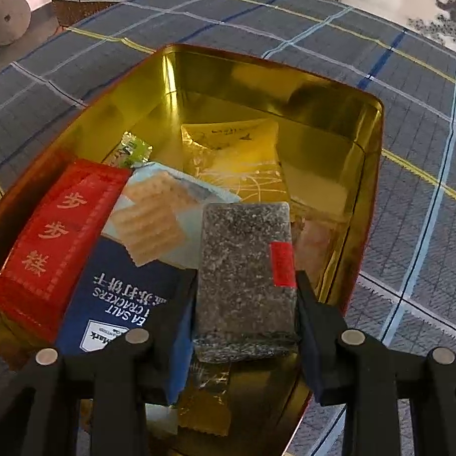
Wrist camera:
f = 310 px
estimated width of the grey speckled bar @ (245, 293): 32 mm
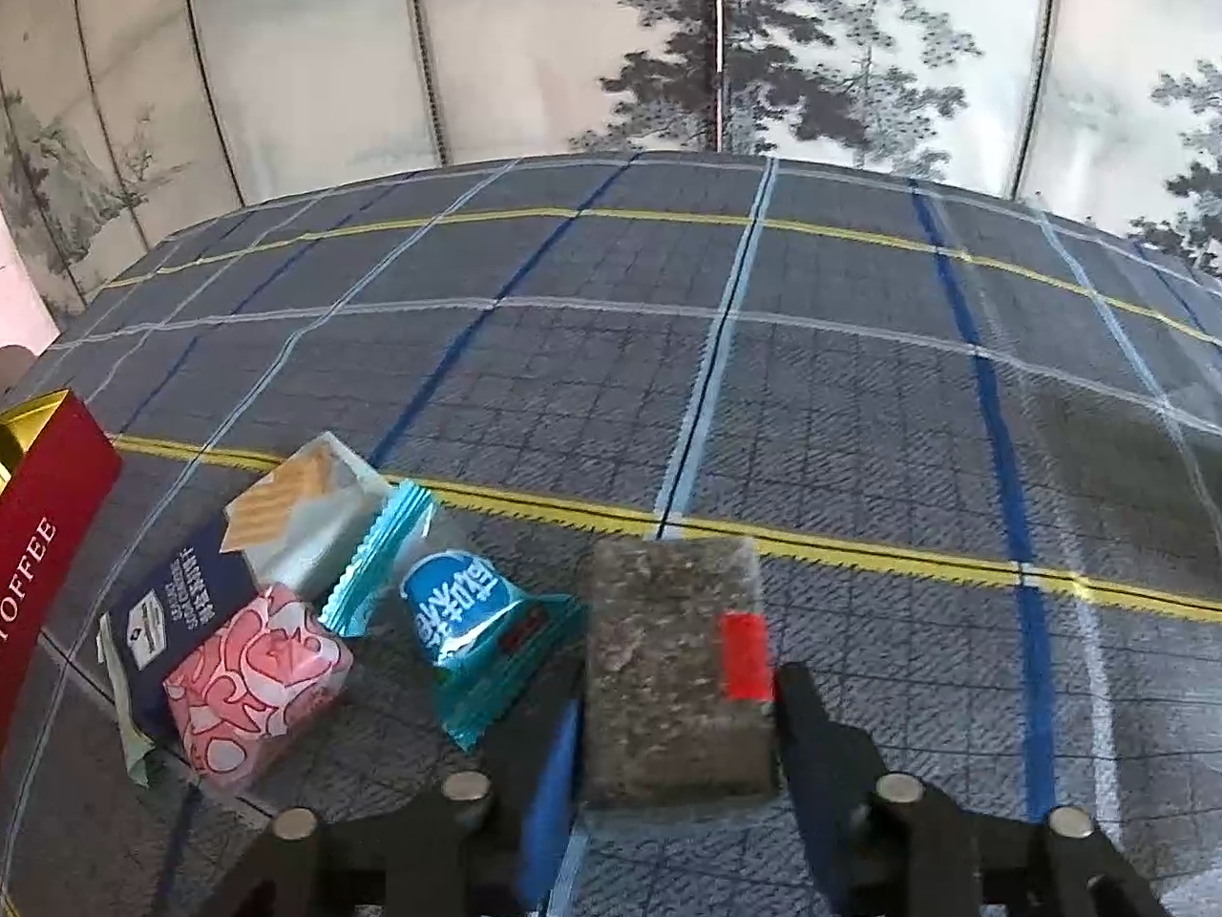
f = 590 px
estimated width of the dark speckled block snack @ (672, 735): 33 mm
